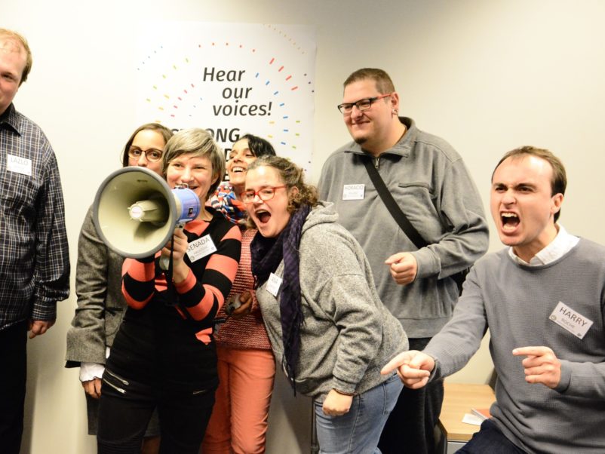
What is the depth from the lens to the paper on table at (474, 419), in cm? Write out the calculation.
Edge pixels: (463, 416), (482, 422)
Real size across the line of sight ≈ 8.9 cm
Size in pixels = √((482 - 463)² + (422 - 416)²) = 20 px
Focal length ≈ 560 px
Depth = focal length · real size / size in pixels = 560 · 8.9 / 20 = 249.2 cm
